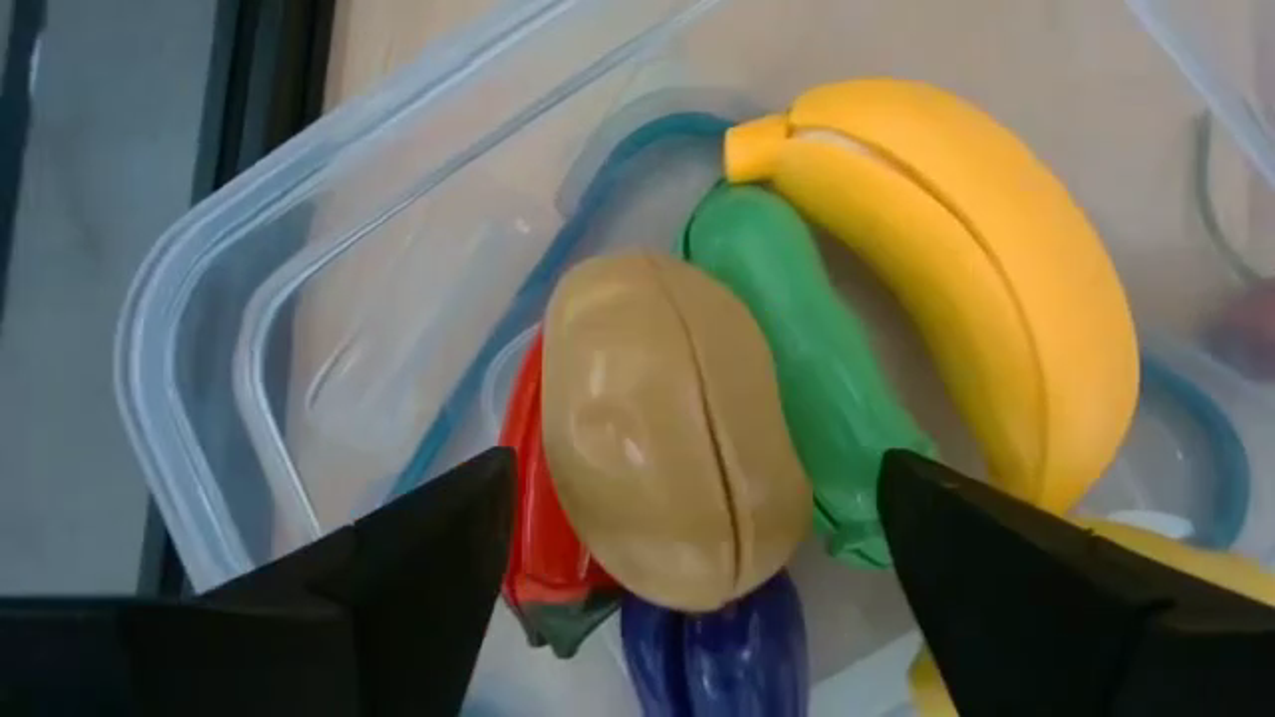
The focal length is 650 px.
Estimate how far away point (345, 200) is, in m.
0.18
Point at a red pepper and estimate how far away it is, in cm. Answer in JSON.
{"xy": [560, 590], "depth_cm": 12.0}
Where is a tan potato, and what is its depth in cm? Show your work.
Location: (680, 478)
Edges: (613, 255), (718, 606)
Apparent span = sqrt((718 - 613)**2 + (606 - 255)**2) = 366 px
True span ~ 5.9 cm
Distance = focal length * true span / apparent span = 650 * 5.9 / 366 = 10.5 cm
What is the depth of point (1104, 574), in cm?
6.4
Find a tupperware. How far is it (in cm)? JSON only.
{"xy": [333, 305], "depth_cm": 17.4}
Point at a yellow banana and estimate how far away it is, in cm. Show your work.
Location: (901, 168)
Edges: (814, 90), (1122, 439)
Apparent span = sqrt((1122 - 814)**2 + (439 - 90)**2) = 465 px
True span ~ 8.3 cm
Distance = focal length * true span / apparent span = 650 * 8.3 / 465 = 11.6 cm
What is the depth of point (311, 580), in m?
0.06
